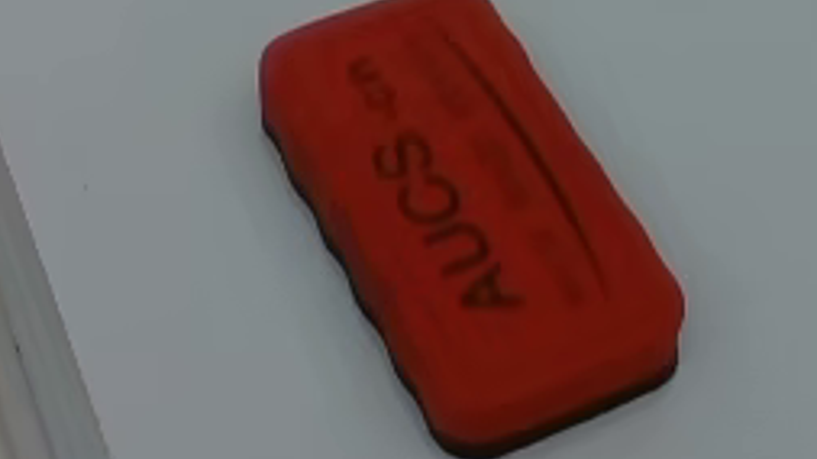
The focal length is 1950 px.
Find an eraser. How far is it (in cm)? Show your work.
Location: (524, 305)
Endpoints: (349, 277), (587, 146)
Size in pixels = √((587 − 349)² + (277 − 146)²) = 272 px
Actual size ≈ 5.9 cm
Distance from the camera = focal length × actual size ÷ size in pixels = 1950 × 5.9 ÷ 272 = 42.3 cm
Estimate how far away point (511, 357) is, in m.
0.397
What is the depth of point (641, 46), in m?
0.480
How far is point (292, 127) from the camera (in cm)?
43.4
